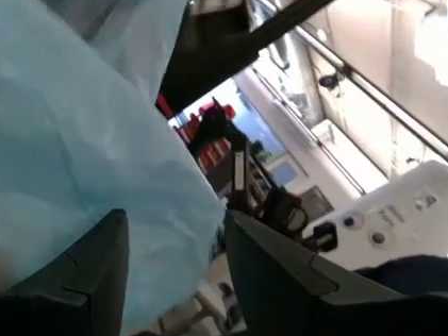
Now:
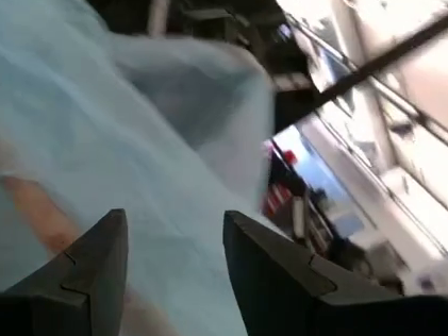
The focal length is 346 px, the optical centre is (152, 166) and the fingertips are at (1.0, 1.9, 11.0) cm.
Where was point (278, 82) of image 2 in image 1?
[205, 1]
